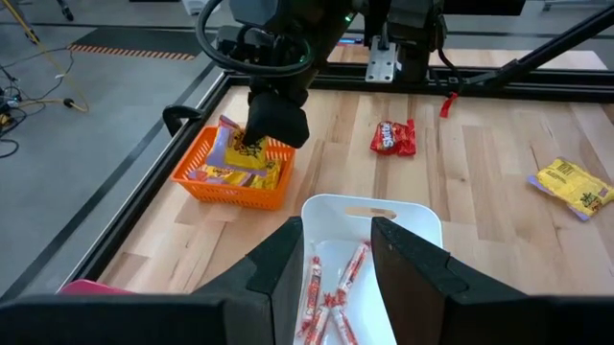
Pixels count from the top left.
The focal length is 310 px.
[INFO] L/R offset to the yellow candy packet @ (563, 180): 32.0 cm right
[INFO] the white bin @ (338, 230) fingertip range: 26.3 cm
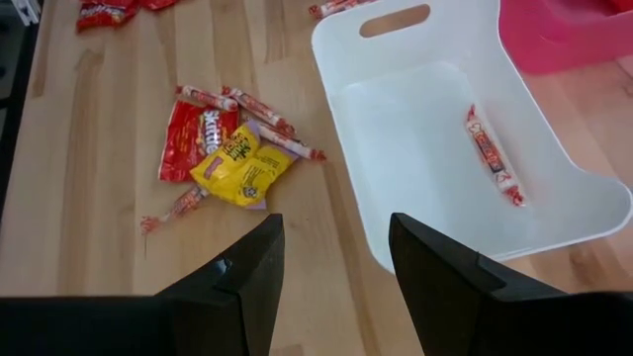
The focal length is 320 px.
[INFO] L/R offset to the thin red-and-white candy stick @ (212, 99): 11.2 cm left
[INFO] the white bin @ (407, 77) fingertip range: 23.2 cm
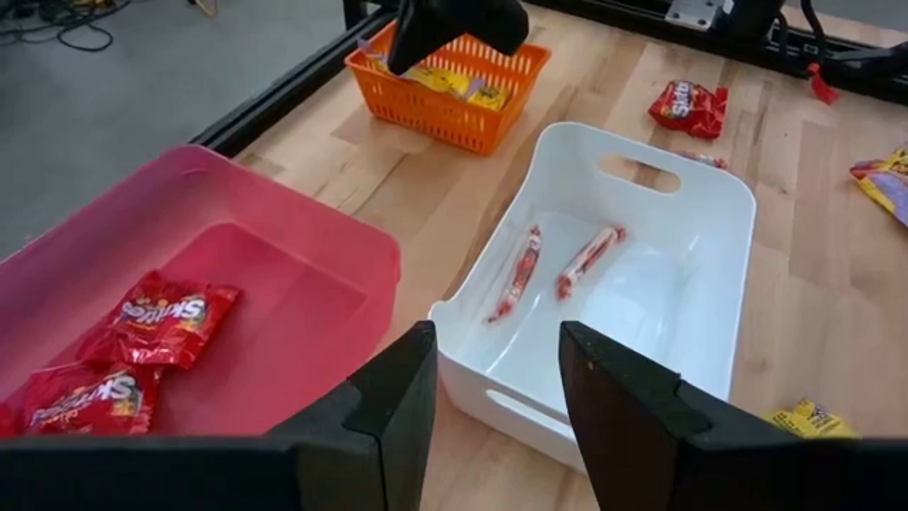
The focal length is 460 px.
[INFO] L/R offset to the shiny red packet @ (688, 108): 20.8 cm right
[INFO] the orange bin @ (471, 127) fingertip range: 30.5 cm
